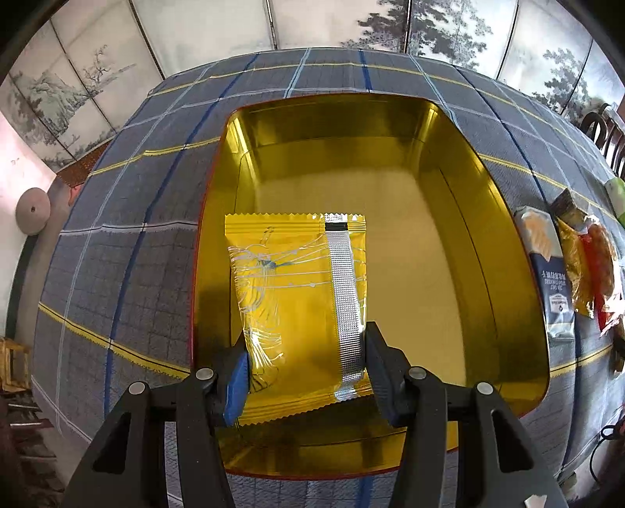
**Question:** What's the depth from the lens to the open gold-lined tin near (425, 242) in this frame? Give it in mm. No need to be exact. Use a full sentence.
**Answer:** In this image, the depth of the open gold-lined tin near (425, 242) is roughly 154 millimeters.

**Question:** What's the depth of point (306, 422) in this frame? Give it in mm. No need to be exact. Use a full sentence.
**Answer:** In this image, the depth of point (306, 422) is roughly 116 millimeters.

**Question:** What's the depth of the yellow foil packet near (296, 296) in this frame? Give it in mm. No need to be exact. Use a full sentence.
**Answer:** In this image, the depth of the yellow foil packet near (296, 296) is roughly 104 millimeters.

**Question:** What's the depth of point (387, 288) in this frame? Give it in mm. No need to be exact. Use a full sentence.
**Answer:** In this image, the depth of point (387, 288) is roughly 144 millimeters.

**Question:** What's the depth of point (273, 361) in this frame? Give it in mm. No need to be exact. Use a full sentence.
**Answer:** In this image, the depth of point (273, 361) is roughly 97 millimeters.

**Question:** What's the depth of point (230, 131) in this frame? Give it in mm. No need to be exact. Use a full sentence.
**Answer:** In this image, the depth of point (230, 131) is roughly 155 millimeters.

